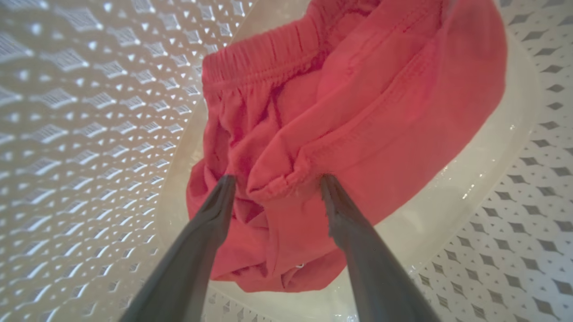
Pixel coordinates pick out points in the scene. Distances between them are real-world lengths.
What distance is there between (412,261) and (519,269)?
2.44 inches

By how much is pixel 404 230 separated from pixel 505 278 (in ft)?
0.187

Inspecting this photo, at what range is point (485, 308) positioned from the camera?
11.3 cm

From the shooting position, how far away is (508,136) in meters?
0.122

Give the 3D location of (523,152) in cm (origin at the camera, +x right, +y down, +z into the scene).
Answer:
(13.7, -0.1, 11.8)

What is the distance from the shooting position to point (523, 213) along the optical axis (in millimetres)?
116

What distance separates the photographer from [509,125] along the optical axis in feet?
0.391

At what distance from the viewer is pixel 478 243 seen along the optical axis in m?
0.131

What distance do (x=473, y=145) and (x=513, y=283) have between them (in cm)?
8.0

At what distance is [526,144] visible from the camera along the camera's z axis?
115mm

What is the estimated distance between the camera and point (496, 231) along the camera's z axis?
0.125 meters

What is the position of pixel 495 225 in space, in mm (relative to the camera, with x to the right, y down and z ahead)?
(128, 43, 126)

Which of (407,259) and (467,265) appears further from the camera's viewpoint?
(407,259)

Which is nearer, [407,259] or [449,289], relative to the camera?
[449,289]

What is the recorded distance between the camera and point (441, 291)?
137 millimetres

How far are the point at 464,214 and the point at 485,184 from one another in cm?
2.4
